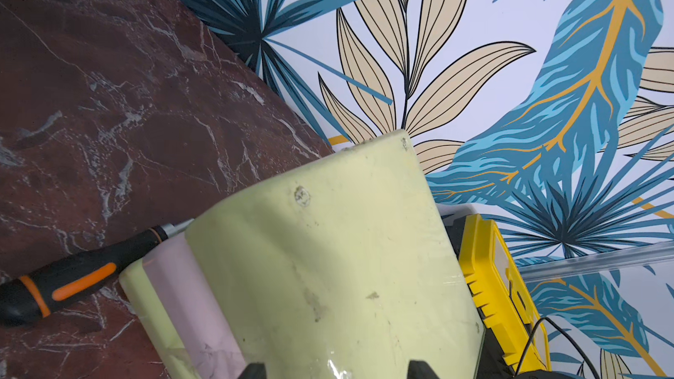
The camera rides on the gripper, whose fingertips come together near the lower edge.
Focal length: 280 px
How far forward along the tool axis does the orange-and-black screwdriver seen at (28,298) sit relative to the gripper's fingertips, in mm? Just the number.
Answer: 86
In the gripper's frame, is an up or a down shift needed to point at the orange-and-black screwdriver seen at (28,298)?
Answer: down
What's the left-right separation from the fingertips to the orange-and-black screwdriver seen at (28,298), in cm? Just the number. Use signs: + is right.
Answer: -21.4
